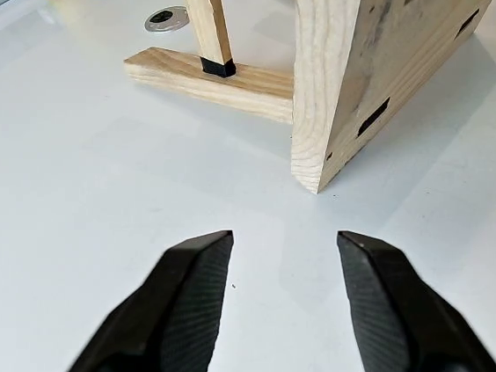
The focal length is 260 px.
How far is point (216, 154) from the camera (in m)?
0.214
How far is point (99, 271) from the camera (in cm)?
17.3
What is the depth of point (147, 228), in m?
0.186
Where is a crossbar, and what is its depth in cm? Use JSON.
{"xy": [210, 21], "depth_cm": 19.1}
